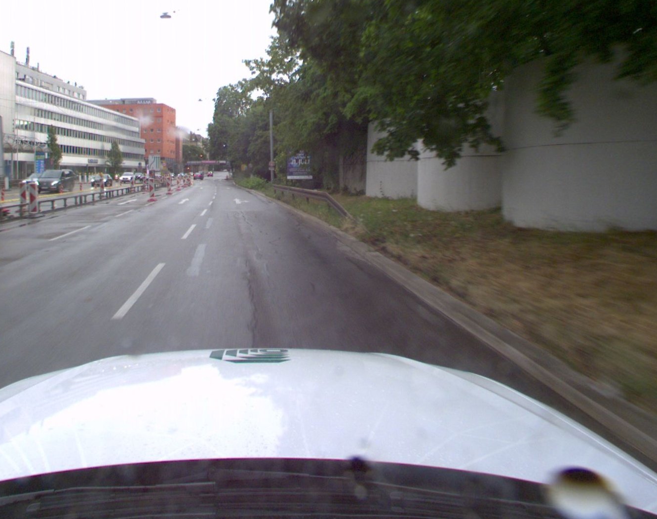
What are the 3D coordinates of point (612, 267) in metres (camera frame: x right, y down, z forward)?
(3.04, 0.02, 6.03)

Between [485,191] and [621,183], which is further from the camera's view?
[485,191]

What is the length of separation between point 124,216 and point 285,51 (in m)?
9.68

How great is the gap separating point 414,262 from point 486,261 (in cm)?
97

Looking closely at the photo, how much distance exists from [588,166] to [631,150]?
1.93 feet

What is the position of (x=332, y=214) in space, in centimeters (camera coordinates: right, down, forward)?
(2, -128, 1393)

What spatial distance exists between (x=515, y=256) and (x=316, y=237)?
15.2ft

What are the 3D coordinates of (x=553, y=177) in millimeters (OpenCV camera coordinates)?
(3648, -1413, 8693)

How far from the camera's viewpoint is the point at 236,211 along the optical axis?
1845 cm

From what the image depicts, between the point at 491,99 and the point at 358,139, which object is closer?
the point at 491,99

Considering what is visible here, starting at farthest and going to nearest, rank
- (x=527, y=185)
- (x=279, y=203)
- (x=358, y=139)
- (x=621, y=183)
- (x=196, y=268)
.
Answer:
(x=279, y=203), (x=358, y=139), (x=527, y=185), (x=621, y=183), (x=196, y=268)

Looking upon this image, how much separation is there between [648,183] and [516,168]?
7.26 ft

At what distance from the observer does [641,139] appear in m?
7.63

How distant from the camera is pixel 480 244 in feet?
28.7

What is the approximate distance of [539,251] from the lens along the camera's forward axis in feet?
25.1

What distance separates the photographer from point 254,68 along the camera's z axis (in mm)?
20903

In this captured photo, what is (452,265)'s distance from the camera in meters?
6.77

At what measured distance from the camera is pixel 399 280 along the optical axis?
23.0 feet

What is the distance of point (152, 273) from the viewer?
700 centimetres

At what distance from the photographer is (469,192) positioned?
12482mm

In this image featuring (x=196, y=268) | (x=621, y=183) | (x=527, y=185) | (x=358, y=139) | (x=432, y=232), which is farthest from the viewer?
(x=358, y=139)

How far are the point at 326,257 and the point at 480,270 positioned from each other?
275 cm

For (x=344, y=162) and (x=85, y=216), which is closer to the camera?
(x=85, y=216)
